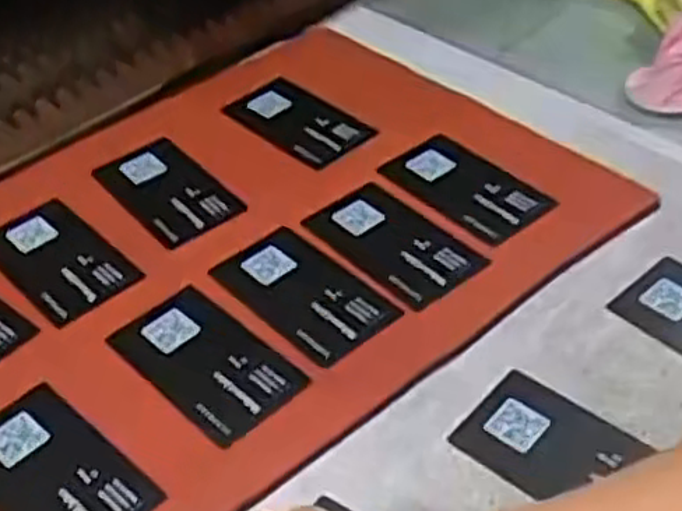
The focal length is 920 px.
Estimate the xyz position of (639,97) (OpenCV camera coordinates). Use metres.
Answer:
(0.181, -0.096, 0.560)

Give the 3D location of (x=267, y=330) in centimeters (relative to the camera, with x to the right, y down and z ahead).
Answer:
(-3.4, 3.4, 41.9)

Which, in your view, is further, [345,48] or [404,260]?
[345,48]

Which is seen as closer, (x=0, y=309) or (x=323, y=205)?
(x=0, y=309)

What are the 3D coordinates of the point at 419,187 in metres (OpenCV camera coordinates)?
(0.043, -0.037, 0.499)

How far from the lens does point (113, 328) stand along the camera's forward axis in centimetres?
42.4

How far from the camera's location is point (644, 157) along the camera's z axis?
518 millimetres

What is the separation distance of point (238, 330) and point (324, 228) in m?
0.08

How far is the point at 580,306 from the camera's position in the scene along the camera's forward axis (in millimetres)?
431

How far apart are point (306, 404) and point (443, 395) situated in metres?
0.06

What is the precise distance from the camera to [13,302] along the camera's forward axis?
440 millimetres

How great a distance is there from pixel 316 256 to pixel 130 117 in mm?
161

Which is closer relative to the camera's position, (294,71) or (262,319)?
(262,319)

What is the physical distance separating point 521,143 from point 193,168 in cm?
18.9

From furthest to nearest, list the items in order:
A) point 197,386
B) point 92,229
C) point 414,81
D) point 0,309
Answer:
1. point 414,81
2. point 92,229
3. point 0,309
4. point 197,386

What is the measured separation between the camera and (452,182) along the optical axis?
1.627 feet

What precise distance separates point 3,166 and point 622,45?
15.99 inches

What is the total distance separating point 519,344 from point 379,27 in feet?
0.96

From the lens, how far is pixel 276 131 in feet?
1.78

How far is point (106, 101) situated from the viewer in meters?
0.53

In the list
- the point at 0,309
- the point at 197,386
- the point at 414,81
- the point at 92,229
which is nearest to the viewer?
the point at 197,386

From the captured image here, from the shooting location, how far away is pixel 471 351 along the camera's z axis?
0.41 meters

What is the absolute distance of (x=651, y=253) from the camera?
1.487ft
